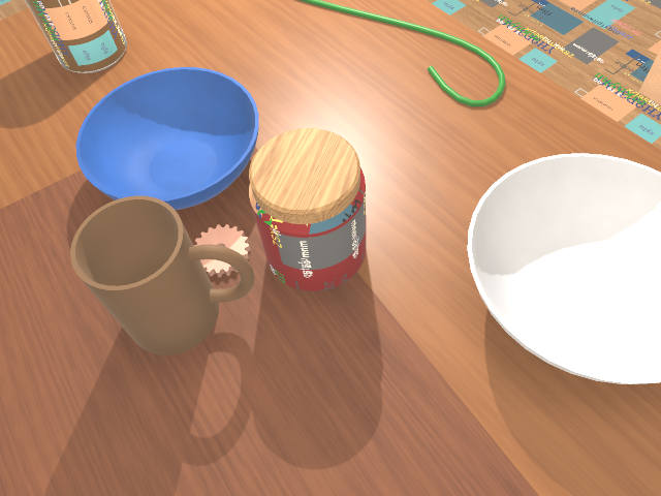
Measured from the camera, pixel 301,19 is 63.6 centimetres away.
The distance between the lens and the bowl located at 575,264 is 44.6 centimetres.
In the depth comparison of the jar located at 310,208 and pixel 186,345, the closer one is the jar located at 310,208.
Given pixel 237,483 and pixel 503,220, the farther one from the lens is pixel 503,220.
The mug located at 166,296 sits 36.7 centimetres from the camera.
